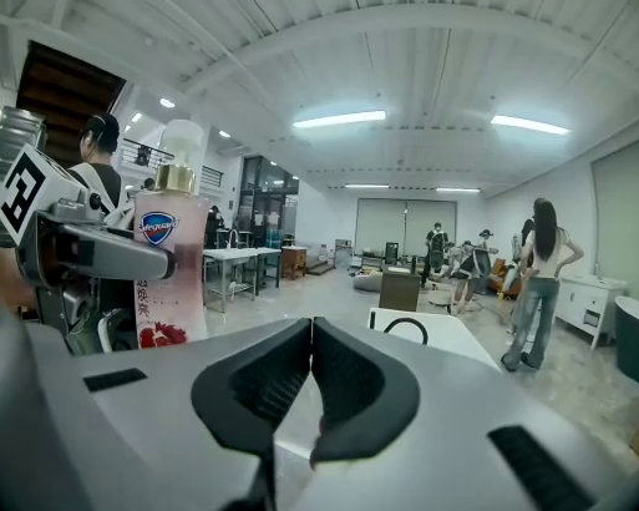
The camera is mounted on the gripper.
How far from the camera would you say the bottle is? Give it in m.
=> 0.14 meters
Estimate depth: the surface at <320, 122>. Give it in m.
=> 1.97 meters
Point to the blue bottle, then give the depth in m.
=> no blue bottle visible
